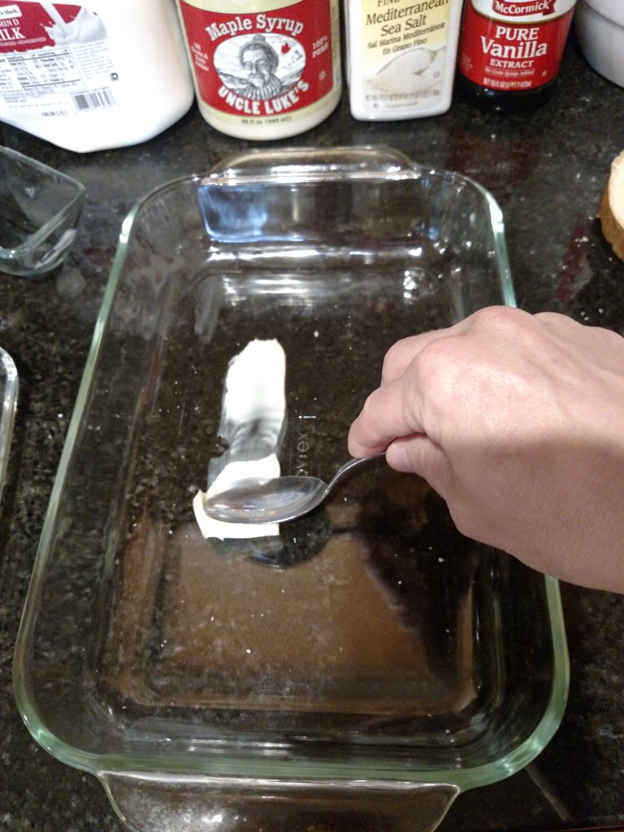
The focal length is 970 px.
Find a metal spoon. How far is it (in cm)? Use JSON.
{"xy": [275, 497], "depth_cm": 50.6}
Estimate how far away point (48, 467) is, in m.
0.506
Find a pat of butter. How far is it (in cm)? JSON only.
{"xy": [248, 434], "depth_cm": 52.6}
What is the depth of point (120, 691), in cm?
47.2
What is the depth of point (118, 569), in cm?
49.9
